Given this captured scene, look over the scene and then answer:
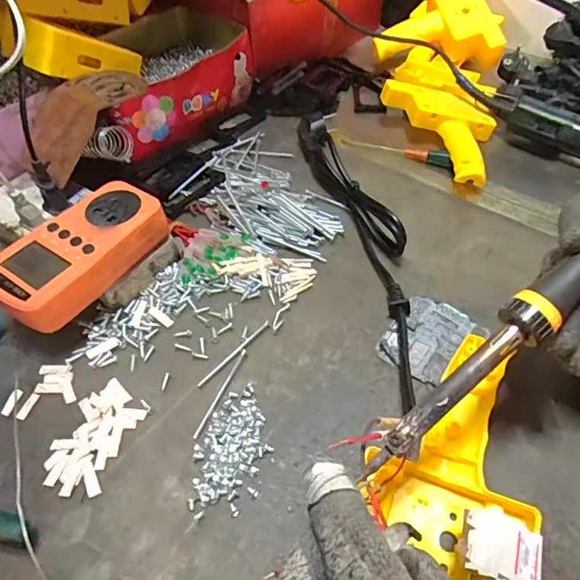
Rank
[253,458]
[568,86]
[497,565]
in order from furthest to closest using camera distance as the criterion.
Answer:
1. [568,86]
2. [253,458]
3. [497,565]

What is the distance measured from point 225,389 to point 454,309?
192 millimetres

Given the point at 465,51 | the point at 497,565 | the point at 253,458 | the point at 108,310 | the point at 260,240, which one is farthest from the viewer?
the point at 465,51

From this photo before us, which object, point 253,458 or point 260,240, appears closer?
point 253,458

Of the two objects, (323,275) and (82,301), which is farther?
(323,275)

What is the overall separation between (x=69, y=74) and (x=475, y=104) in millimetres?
433

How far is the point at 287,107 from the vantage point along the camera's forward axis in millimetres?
560

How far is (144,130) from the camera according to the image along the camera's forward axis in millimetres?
465

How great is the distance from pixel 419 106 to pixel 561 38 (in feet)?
0.858

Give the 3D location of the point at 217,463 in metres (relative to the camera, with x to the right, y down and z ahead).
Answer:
(-0.046, 0.111, 0.287)

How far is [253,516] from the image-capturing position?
0.271 metres

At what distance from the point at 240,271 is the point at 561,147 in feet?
1.214

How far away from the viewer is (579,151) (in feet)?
1.469

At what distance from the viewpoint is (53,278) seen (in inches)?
12.18

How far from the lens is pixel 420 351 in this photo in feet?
1.083

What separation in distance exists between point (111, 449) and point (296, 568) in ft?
0.641

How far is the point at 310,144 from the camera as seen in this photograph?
478mm

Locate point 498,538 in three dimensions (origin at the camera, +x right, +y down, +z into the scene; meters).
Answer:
(0.104, 0.123, 0.218)

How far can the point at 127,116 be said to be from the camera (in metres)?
0.446

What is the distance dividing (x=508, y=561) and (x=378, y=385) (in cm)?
13.2

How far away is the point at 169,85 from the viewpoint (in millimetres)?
456

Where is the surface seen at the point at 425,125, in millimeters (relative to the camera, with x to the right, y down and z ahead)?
(152, -185, 484)

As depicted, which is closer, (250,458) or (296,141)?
(250,458)
